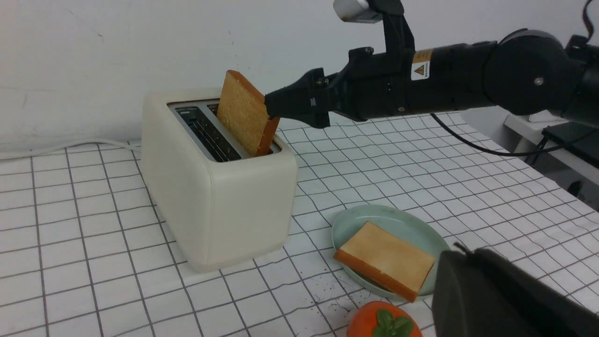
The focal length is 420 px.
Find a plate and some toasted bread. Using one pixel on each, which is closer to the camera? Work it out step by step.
Plate: pixel (391, 219), depth ~ 70.2 cm
Toasted bread: pixel (377, 254), depth ~ 57.9 cm
Comparison: 57.9 < 70.2
Answer: toasted bread
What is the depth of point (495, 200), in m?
0.846
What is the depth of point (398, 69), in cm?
38.8
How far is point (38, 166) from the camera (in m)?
0.658
